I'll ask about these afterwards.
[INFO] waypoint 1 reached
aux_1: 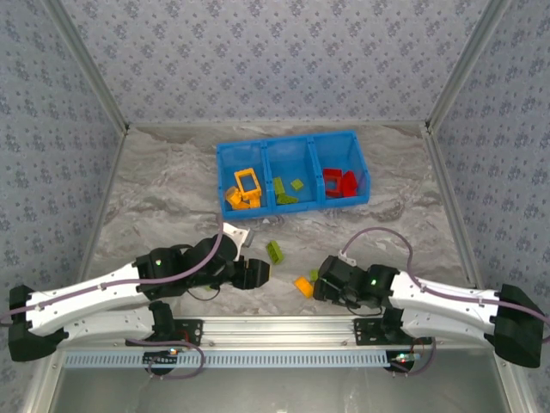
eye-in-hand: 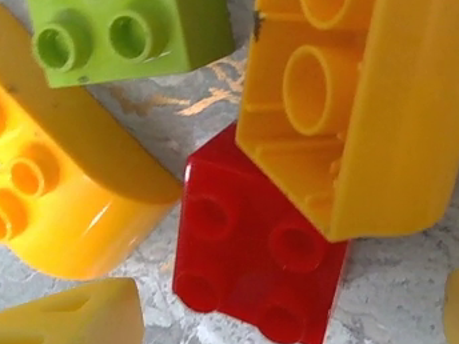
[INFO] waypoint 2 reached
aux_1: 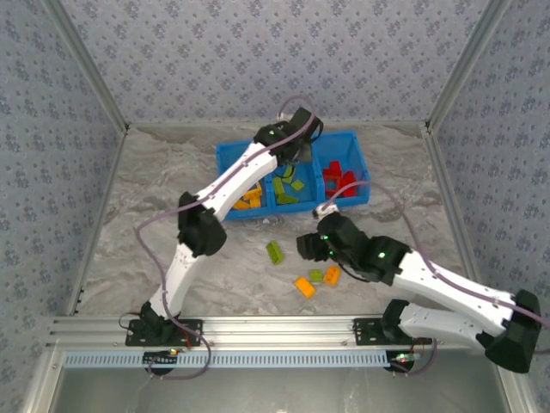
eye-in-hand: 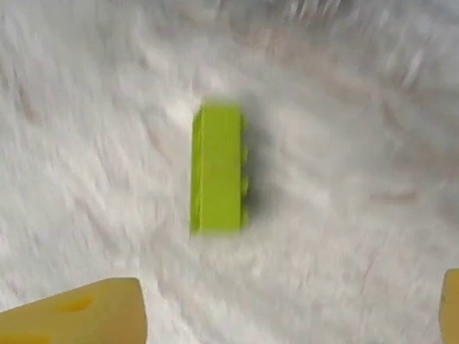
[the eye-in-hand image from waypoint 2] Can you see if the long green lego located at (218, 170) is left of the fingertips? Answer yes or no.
Yes.
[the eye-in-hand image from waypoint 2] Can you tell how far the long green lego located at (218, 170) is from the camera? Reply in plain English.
The z-distance from the camera to the long green lego located at (218, 170) is 24.9 cm.
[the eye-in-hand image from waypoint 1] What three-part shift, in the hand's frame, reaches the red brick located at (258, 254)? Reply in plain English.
In the end effector's own frame, reaching the red brick located at (258, 254) takes a move of 0.6 cm left, 0.8 cm up and 0.3 cm forward.
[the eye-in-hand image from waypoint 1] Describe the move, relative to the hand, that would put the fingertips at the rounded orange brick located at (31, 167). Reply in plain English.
My fingers reach the rounded orange brick located at (31, 167) once I move 5.1 cm left, 1.7 cm up and 1.7 cm forward.
